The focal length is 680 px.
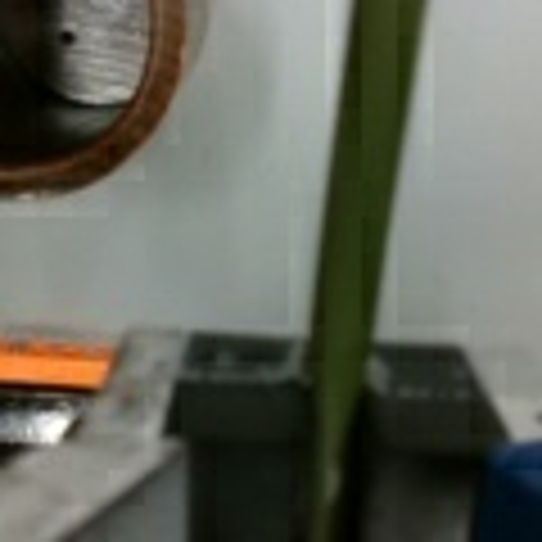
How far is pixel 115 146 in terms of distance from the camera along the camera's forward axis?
0.549 ft

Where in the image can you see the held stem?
[354, 259]

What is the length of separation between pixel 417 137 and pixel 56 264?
0.603 ft

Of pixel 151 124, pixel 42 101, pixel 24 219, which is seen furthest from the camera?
pixel 24 219

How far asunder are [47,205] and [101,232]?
0.088 ft

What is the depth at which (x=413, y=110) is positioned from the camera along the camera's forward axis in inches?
12.52

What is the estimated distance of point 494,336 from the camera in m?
0.365

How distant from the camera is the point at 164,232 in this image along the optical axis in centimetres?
33.2

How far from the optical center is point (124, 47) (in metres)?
0.280

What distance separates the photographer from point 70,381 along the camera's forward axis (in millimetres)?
343

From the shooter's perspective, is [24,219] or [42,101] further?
[24,219]

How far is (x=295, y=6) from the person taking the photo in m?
0.299

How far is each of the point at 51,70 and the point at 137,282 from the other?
10.7 centimetres

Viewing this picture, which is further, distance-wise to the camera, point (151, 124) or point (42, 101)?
point (42, 101)

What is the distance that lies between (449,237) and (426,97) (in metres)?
0.070

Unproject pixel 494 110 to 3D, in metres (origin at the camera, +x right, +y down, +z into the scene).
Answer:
(0.094, -0.085, 0.321)

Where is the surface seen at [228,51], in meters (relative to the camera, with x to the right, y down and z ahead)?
(-0.029, -0.106, 0.304)

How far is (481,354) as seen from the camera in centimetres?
36.9
